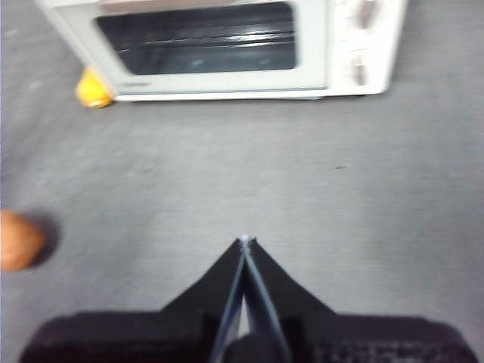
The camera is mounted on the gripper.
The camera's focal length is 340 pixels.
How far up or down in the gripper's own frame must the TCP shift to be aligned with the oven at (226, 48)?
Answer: 2.8 in up.
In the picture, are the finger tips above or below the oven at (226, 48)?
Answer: Below.
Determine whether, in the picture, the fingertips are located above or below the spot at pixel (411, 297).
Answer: Above.
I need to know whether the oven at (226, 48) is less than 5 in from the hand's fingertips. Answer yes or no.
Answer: No.
